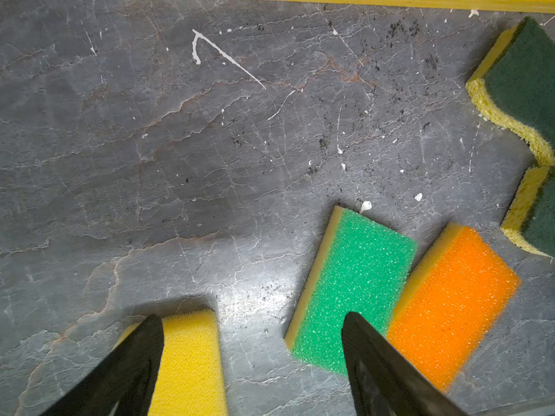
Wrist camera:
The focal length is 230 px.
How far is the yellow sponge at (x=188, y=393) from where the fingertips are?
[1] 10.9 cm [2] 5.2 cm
1
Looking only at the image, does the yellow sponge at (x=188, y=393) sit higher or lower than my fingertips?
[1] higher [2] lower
2
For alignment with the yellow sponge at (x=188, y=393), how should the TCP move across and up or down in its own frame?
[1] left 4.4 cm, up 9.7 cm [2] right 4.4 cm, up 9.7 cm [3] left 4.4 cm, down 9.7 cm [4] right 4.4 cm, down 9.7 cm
3
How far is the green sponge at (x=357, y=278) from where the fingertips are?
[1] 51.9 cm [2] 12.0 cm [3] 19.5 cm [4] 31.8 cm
2
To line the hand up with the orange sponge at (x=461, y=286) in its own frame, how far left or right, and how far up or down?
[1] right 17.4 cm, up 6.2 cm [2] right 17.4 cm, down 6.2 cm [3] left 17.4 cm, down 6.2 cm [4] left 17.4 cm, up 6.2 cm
2
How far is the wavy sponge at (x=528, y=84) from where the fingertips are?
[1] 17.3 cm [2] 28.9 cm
2
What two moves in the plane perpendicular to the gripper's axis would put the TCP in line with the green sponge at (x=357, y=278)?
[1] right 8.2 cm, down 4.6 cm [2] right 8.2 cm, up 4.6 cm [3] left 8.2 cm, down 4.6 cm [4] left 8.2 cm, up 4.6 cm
1
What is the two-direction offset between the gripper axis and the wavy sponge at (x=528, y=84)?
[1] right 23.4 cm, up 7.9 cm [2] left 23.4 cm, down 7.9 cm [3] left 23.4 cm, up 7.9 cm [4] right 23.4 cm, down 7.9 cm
1
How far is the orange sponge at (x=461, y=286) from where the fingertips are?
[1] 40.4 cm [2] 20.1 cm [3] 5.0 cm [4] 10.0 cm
2
